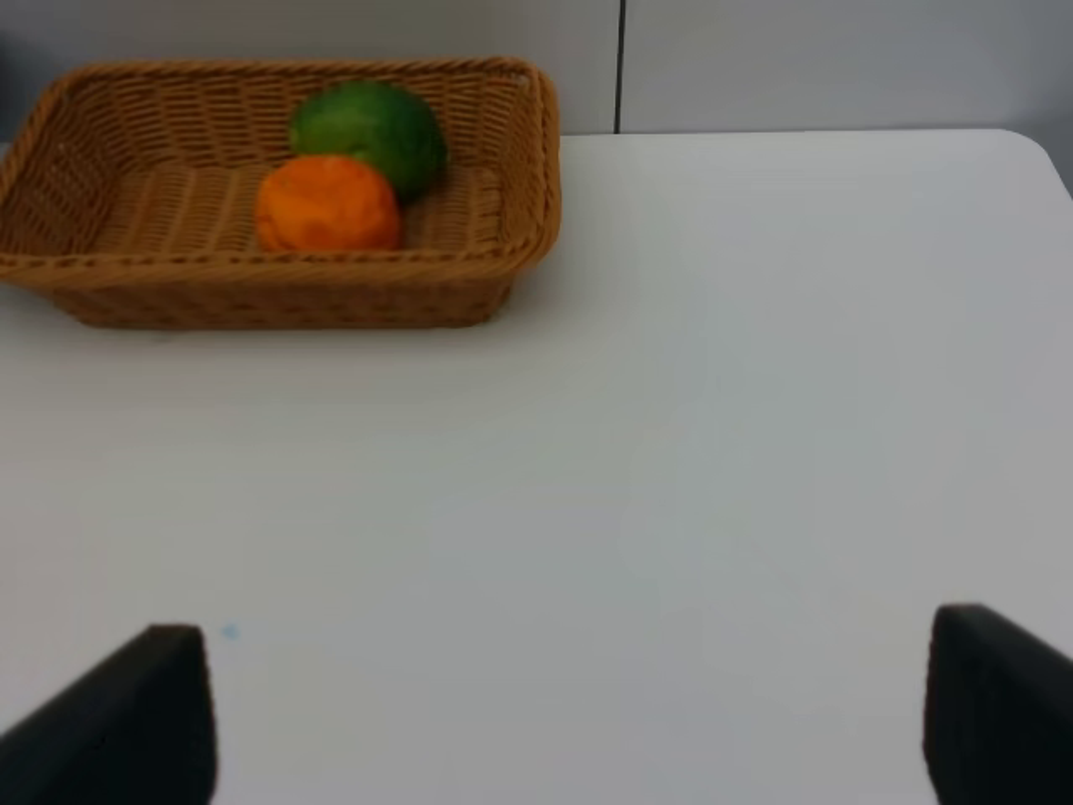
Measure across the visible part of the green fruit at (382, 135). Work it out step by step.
Actual size ≈ 8.6 cm
Endpoints: (307, 101), (444, 164)
Size in the image = sqrt((444 - 307)^2 + (164 - 101)^2) = 151 px
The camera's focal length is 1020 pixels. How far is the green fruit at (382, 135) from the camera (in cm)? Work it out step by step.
Depth = focal length * actual size / size in the image = 1020 * 8.6 / 151 = 58.1 cm
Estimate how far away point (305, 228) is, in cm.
54.2
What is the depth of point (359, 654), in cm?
42.5
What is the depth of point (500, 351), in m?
0.550
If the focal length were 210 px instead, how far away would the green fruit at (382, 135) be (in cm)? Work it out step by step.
Depth = focal length * actual size / size in the image = 210 * 8.6 / 151 = 12.0 cm
